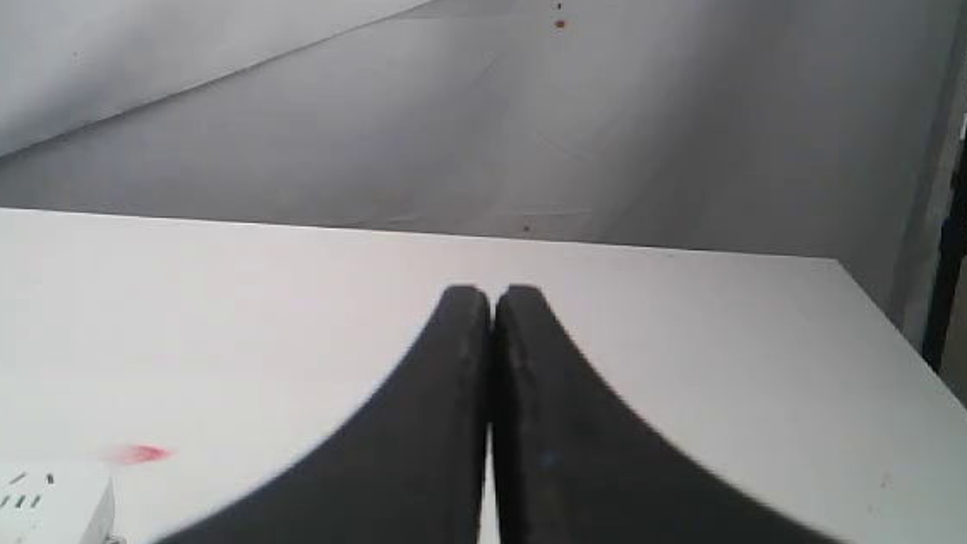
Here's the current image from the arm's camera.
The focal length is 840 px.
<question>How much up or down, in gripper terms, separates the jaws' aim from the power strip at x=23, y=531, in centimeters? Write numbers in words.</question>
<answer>Down by nineteen centimetres.</answer>
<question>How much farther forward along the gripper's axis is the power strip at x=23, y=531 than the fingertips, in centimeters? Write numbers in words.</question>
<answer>Seventeen centimetres.</answer>
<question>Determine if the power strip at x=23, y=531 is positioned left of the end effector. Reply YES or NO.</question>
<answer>YES.</answer>
